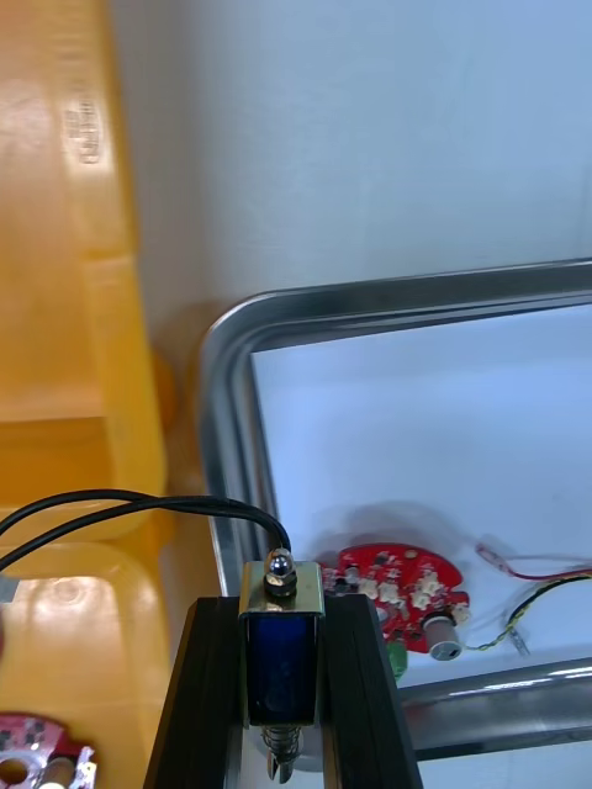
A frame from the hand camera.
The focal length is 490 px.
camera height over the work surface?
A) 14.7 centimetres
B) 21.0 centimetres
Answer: B
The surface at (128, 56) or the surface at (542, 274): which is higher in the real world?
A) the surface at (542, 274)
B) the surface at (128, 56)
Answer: A
